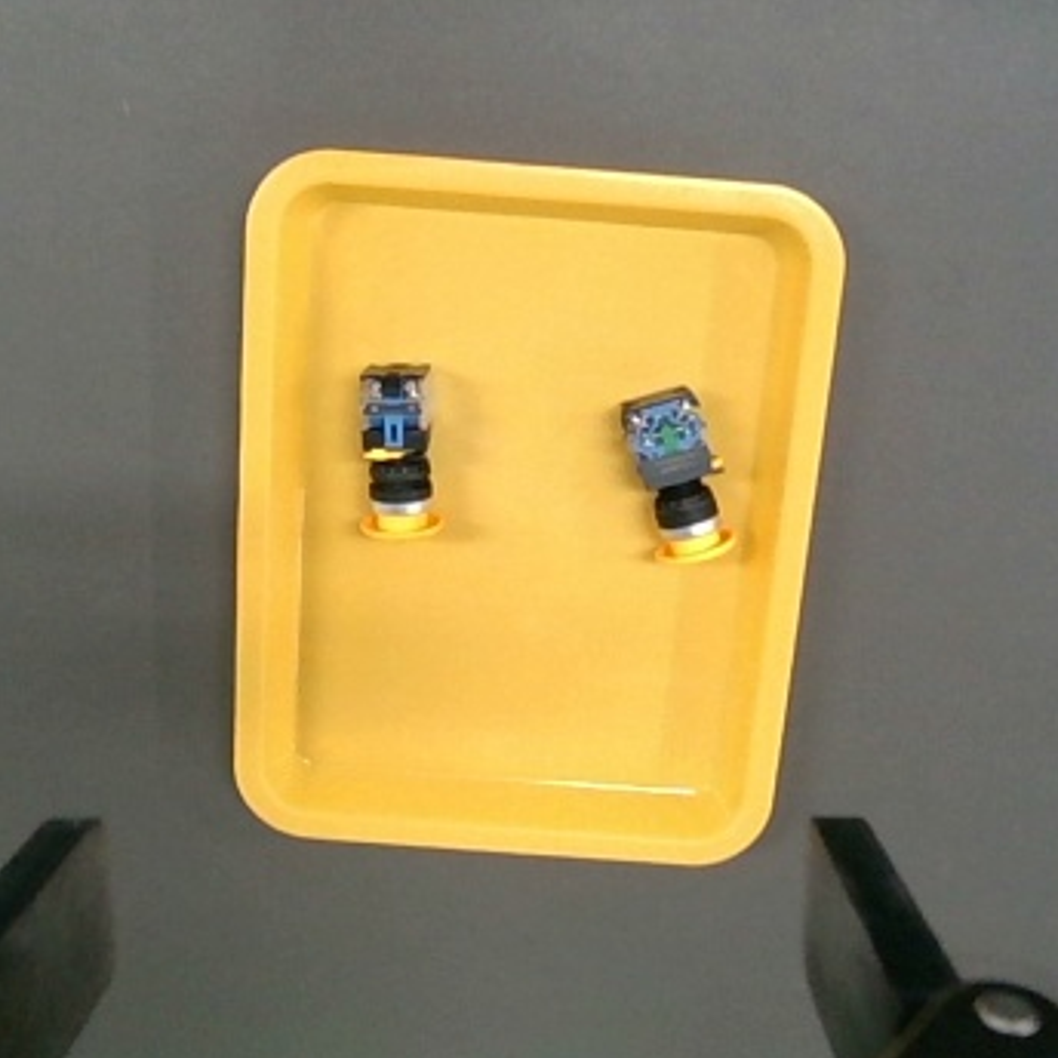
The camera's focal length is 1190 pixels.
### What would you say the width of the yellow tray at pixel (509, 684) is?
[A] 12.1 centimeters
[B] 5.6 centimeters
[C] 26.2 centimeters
[C] 26.2 centimeters

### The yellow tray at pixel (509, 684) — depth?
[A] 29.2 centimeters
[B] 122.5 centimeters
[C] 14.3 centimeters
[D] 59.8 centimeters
[D] 59.8 centimeters

